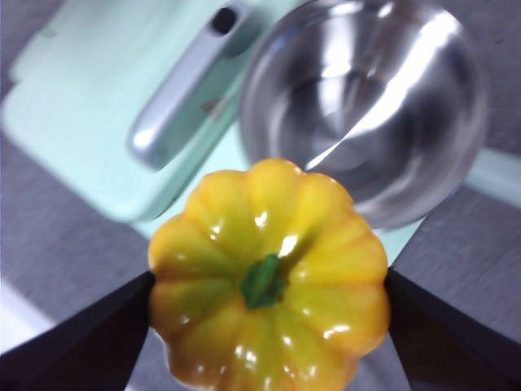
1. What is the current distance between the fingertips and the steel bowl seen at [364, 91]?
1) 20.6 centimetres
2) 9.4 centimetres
1
